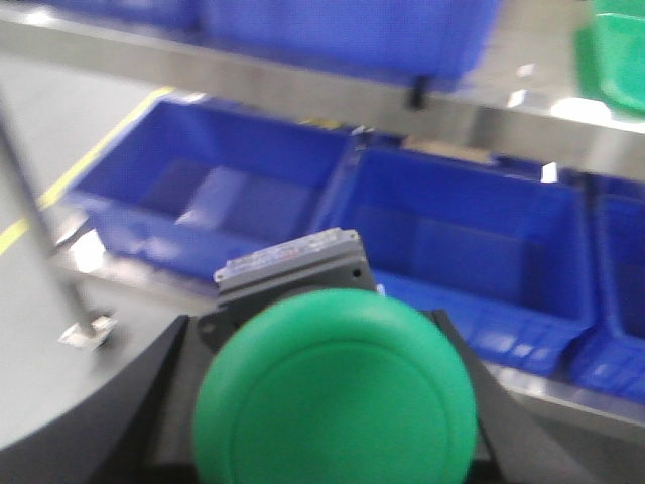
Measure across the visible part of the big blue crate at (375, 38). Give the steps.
Actual size ~ 28.0 cm
Edges: (227, 38), (485, 38)
Size in pixels = 485 - 227 = 258 px
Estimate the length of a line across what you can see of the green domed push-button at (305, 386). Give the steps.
Actual size ~ 4.4 cm
Edges: (202, 386), (470, 386)
Size in pixels = 470 - 202 = 268 px
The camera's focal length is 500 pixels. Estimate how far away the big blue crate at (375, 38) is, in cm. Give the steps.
Distance = focal length * actual size / size in pixels = 500 * 28.0 / 258 = 54.3 cm
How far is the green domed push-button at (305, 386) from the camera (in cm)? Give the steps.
Distance = focal length * actual size / size in pixels = 500 * 4.4 / 268 = 8.2 cm
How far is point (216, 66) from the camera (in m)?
0.55
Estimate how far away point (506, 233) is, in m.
1.03
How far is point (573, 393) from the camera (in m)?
0.76
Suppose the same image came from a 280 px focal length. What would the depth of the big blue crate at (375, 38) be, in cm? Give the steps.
Distance = focal length * actual size / size in pixels = 280 * 28.0 / 258 = 30.4 cm
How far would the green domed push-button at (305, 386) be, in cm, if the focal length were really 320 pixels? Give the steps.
Distance = focal length * actual size / size in pixels = 320 * 4.4 / 268 = 5.3 cm
